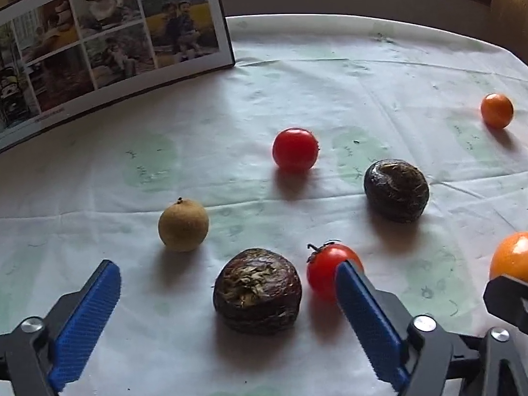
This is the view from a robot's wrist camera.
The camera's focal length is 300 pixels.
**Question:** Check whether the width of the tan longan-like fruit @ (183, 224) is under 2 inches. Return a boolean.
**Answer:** true

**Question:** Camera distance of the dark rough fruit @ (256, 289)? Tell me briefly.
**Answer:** Somewhere near 4.5 inches.

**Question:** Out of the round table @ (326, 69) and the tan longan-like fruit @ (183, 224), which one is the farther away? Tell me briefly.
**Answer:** The round table, it's more distant.

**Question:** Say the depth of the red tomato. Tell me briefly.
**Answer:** Somewhere near 4.8 inches.

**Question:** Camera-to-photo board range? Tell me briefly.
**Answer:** The depth is 9.8 inches.

